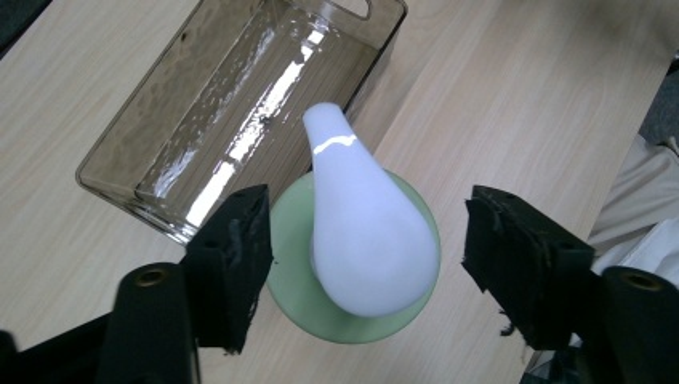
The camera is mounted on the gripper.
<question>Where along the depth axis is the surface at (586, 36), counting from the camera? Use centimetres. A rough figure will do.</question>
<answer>38 centimetres.</answer>
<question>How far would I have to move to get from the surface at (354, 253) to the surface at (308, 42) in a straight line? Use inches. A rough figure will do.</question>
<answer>12 inches.</answer>
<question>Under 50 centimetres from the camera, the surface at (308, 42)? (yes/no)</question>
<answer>Yes.</answer>
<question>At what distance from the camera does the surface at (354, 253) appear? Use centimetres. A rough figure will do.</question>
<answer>12 centimetres.</answer>
